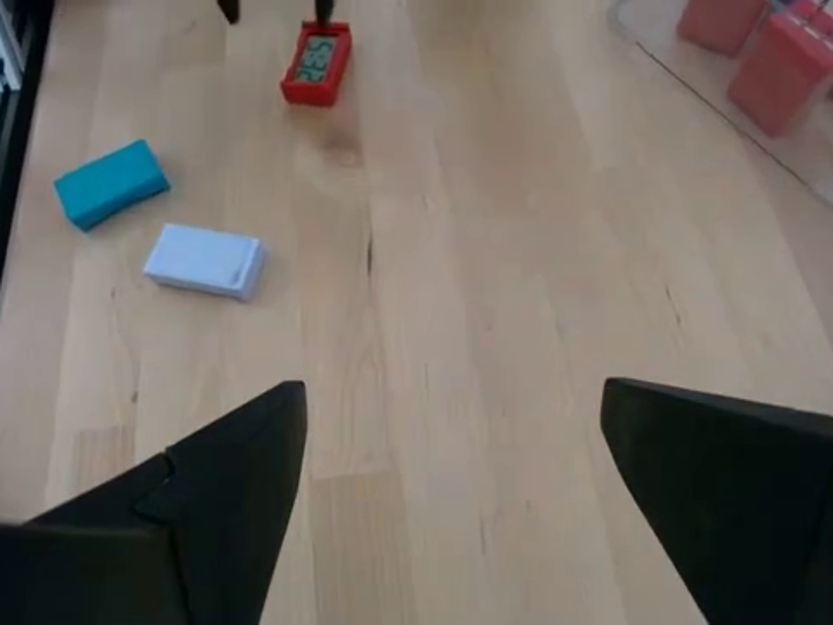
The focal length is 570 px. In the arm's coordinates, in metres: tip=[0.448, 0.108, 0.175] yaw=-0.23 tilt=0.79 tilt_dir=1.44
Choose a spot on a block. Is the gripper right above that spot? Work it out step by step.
Block: pixel (120, 179)
Going straight down, the gripper lands at: (470, 507)
Gap right in the image ≈ -0.209 m
Gap up in the image ≈ 0.192 m
Image right, in the arm's axes = (cos(yaw), sin(yaw)) = (cos(-0.23), sin(-0.23)) = (0.974, -0.228)
Image up, in the arm's axes = (-sin(yaw), cos(yaw)) = (0.228, 0.974)
Move = gap right × image right + gap up × image up = -0.209 × (0.974, -0.228) + 0.192 × (0.228, 0.974) = (-0.160, 0.235) m
New position = tip + move = (0.448, 0.108) + (-0.160, 0.235) = (0.288, 0.343) m
Length of the move = √((-0.160)² + 0.235²) = 0.284 m
Lined up (within 0.02 m)? 0.284 ≥ 0.02, so no
